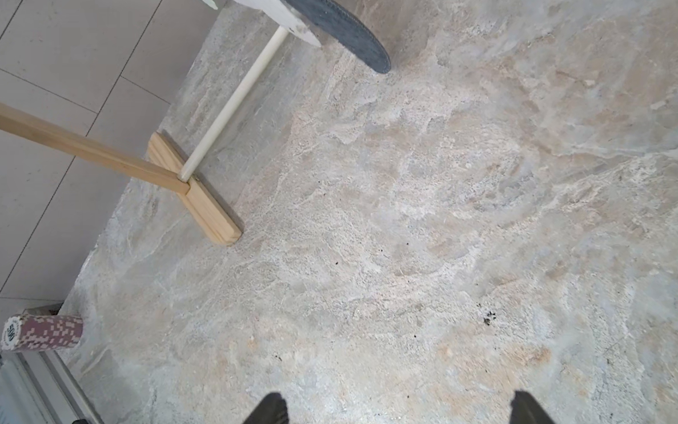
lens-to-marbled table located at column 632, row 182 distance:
274 millimeters.
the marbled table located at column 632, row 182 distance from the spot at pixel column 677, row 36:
125 millimeters.
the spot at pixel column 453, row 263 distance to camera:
337 millimeters.
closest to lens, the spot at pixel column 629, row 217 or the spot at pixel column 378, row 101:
The spot at pixel column 629, row 217.
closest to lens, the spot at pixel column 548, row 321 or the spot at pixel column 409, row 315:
The spot at pixel column 548, row 321.
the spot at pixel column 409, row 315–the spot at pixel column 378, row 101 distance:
214 millimeters.
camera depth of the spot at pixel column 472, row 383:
309 millimeters.
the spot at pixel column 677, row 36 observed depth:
276 millimeters.
